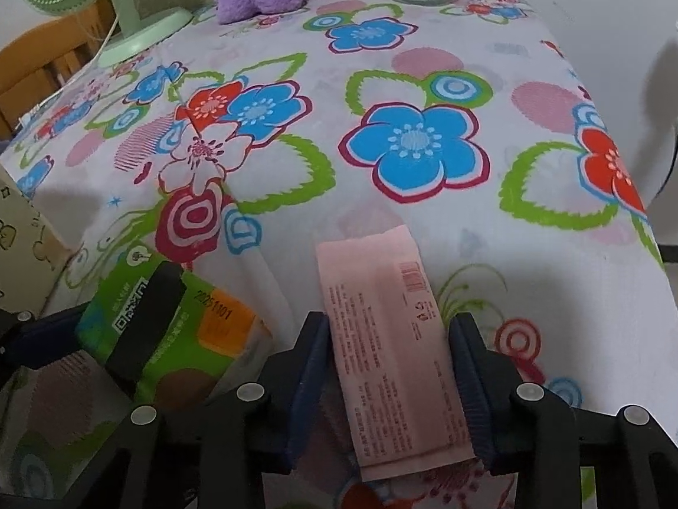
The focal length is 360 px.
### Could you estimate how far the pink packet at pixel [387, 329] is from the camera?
It's roughly 11.9cm from the lens.

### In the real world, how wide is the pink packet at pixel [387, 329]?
Best guess: 3.7cm.

